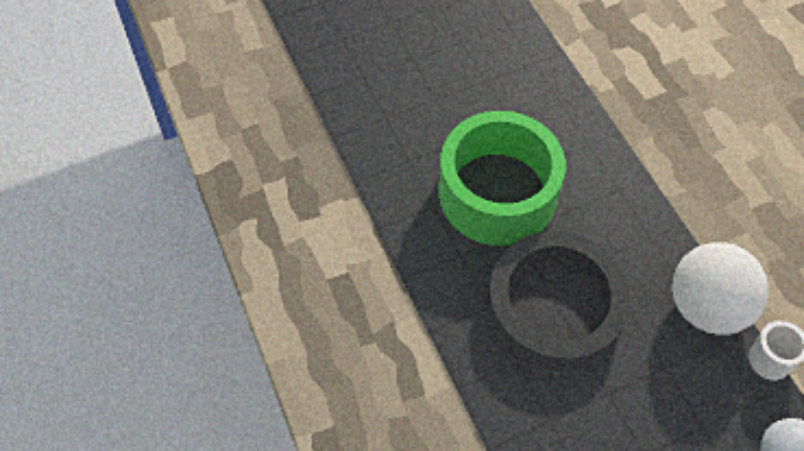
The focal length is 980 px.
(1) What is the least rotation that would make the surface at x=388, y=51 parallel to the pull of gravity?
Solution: 90°
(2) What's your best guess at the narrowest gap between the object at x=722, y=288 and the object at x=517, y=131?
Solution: 10.3 cm
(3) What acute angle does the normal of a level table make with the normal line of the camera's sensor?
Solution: 29°
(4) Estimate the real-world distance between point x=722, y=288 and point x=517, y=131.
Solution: 20.1 cm
